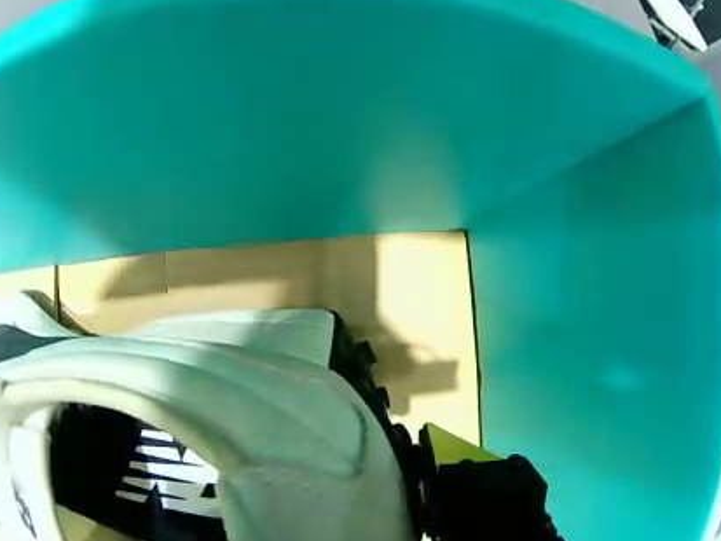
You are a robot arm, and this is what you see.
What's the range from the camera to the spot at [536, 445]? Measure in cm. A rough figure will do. Estimated at 12 centimeters.
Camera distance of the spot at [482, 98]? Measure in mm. 62 millimeters from the camera.
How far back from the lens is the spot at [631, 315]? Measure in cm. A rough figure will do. I'd estimate 8 centimeters.
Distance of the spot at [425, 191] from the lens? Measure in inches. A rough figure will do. It's 5 inches away.
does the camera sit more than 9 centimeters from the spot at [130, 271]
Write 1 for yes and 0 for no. 1
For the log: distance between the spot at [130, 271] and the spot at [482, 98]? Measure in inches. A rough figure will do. Around 6 inches, point to point.
